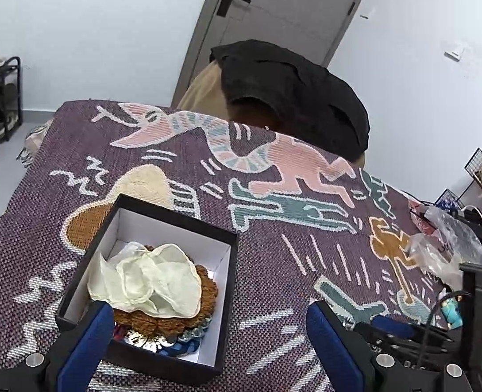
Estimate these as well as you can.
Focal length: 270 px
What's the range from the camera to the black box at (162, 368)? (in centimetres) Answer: 14.2cm
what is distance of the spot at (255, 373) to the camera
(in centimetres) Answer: 19.4cm
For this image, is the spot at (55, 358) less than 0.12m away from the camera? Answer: Yes
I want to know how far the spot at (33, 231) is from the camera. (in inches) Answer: 7.6in
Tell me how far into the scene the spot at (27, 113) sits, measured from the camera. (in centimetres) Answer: 133.9cm
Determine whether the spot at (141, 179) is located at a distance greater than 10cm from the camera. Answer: Yes
